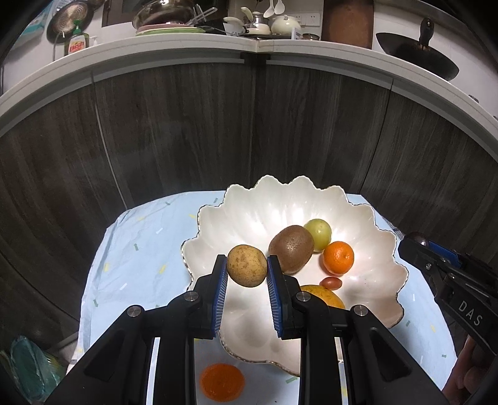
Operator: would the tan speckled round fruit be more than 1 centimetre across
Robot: Yep.
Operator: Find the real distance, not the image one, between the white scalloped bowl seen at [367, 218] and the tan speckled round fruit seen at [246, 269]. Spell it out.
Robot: Twenty-five centimetres.
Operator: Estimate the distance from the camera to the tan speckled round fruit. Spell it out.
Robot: Ten centimetres.
